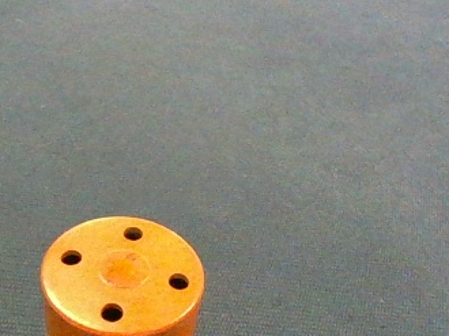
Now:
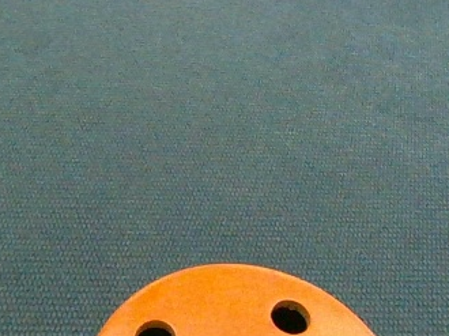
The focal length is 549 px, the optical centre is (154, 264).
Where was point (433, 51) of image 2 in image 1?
[373, 130]
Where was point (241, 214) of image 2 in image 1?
[211, 224]
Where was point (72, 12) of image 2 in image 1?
[107, 84]
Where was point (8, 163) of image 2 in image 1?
[54, 180]
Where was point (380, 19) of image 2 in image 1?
[337, 106]
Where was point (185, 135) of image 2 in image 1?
[179, 172]
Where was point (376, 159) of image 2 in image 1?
[314, 198]
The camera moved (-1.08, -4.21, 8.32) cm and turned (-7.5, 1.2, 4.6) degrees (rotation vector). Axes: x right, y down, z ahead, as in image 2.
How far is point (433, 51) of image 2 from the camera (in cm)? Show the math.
In image 1: (373, 130)
Lens distortion: small
With the camera's turn undone = (373, 130) rotated by (7.5, -1.2, -4.6) degrees = (354, 35)
Parallax in x = 354 − 433 = -79 px
Pixels from centre = 354 − 154 = 200 px
Depth = (focal length × move right − pixels from centre × move ahead) ÷ parallax = (549 × (-1.08) − 200 × 8.32) ÷ (-79) = (-592.92 − 1664) ÷ (-79) = -2256.92 ÷ (-79) = 28.6 cm
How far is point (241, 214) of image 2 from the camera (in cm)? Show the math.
In image 1: (211, 224)
Lens distortion: small
With the camera's turn undone = (211, 224) rotated by (7.5, -1.2, -4.6) degrees = (194, 147)
Parallax in y = 147 − 214 = -67 px
Pixels from centre = 147 − 264 = -117 px
Depth = (focal length × move down − pixels from centre × move ahead) ÷ parallax = (549 × (-4.21) − (-117) × 8.32) ÷ (-67) = (-2311.29 − (-973.44)) ÷ (-67) = -1337.85 ÷ (-67) = 20.0 cm
